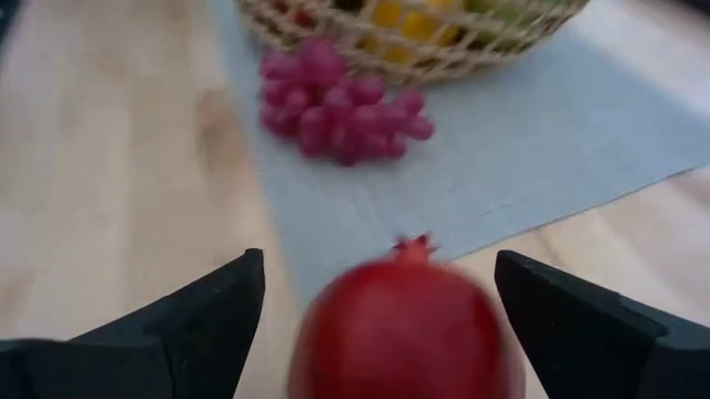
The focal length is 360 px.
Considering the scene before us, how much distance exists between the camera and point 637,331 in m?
0.060

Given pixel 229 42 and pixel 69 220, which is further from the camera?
pixel 229 42

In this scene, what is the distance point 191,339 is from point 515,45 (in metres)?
0.291

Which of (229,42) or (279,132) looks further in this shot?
(229,42)

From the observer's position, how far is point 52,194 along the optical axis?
22.0 centimetres

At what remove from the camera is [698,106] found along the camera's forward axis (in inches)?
12.08

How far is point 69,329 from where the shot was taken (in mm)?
168

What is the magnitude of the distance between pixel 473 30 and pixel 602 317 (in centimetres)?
22.9

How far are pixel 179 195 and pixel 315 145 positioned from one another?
0.090m

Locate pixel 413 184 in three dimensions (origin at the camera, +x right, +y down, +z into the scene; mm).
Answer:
(40, -11, 235)

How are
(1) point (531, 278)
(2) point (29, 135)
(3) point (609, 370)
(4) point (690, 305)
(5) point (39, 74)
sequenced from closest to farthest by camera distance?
(3) point (609, 370) < (1) point (531, 278) < (4) point (690, 305) < (2) point (29, 135) < (5) point (39, 74)

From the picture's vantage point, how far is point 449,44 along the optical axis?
25.6 centimetres

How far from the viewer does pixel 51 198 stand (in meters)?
0.217

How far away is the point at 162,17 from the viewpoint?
37.1 centimetres

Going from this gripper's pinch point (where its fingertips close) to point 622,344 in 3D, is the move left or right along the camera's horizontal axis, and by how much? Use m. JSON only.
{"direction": "right", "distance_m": 0.038}

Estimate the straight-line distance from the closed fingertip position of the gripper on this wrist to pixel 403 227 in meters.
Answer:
0.105

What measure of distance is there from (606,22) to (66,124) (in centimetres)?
54.4

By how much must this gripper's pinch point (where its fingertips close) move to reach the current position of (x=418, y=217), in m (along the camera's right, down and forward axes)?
(0.030, -0.009, 0.109)

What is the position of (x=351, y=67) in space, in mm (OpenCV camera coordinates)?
(-1, -101, 269)

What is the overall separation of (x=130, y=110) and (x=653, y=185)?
386 millimetres

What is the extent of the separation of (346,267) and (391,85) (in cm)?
16.2

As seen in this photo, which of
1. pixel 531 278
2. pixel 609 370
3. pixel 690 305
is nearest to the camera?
pixel 609 370

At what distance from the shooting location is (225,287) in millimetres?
77

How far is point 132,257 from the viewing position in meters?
0.193

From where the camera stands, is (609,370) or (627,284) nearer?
(609,370)

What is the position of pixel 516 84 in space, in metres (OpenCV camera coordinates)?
(0.146, -0.104, 0.316)

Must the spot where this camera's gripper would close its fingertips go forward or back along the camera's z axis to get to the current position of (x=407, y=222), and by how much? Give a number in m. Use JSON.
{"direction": "forward", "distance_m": 0.106}
